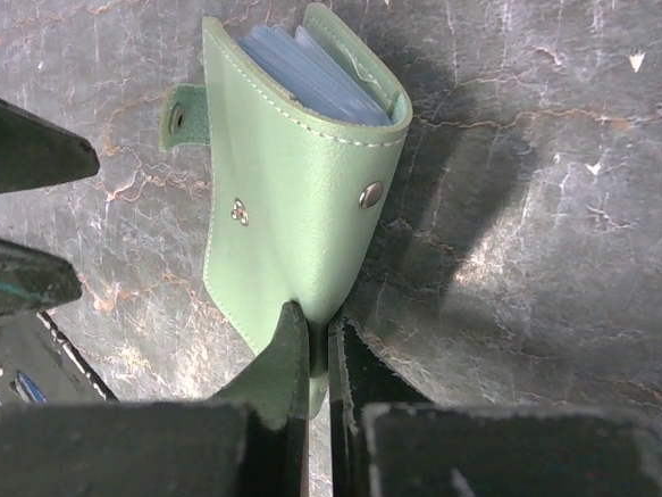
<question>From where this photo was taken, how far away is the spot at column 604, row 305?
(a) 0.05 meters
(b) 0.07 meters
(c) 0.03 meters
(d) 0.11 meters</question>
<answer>(d) 0.11 meters</answer>
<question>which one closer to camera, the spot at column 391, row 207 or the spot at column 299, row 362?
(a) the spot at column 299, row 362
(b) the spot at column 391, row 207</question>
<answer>(a) the spot at column 299, row 362</answer>
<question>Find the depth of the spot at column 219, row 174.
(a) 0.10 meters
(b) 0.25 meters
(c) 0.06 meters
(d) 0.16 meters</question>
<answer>(d) 0.16 meters</answer>
